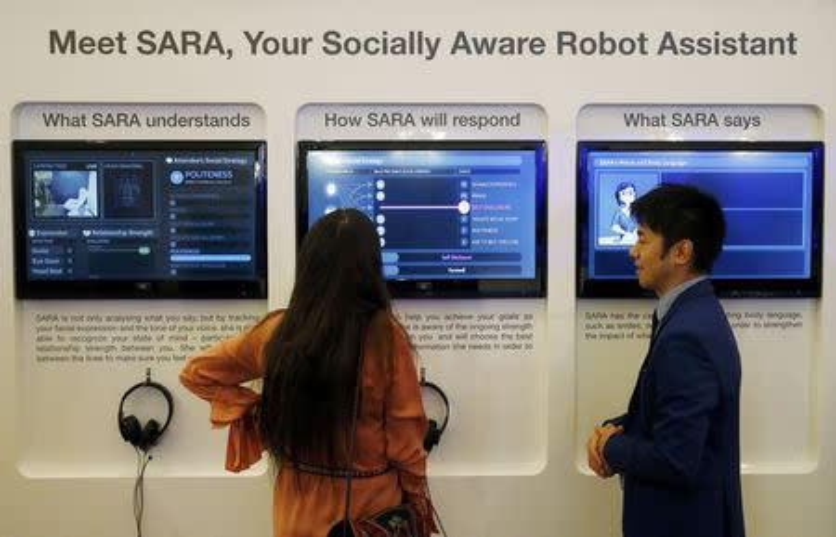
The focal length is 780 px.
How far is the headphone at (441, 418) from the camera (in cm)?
262.5
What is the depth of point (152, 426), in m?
2.590
